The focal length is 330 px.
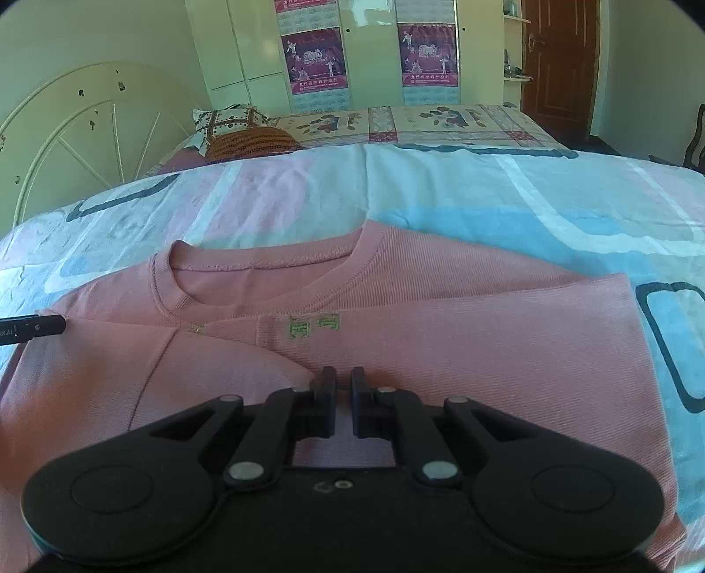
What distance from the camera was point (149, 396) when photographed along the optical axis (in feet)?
0.540

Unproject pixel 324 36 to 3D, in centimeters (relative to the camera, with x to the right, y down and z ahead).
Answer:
(-14.4, -170.6, 161.6)

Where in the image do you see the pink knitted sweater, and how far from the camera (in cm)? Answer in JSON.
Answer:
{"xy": [441, 340], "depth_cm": 17.1}

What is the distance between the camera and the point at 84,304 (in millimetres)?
239

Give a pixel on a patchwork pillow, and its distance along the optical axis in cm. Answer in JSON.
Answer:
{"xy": [229, 124], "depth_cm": 130.0}

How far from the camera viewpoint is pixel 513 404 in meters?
0.139

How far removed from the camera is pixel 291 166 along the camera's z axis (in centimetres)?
35.8

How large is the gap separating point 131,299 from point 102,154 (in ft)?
4.236

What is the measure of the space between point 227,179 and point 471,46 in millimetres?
2214

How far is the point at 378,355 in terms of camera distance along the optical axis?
0.170 m

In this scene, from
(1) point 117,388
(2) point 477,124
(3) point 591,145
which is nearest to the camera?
(1) point 117,388

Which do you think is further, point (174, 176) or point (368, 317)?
point (174, 176)

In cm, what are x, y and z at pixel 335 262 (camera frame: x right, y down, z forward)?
(-0.8, -2.7, 23.1)

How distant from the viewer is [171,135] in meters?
1.470

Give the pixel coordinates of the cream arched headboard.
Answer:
(84, 132)

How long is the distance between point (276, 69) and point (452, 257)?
2.255 meters

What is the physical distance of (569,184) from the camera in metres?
0.272

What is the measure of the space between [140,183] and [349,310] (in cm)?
44.5

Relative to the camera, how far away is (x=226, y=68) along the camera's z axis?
5.730 feet

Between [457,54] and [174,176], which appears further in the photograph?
[457,54]
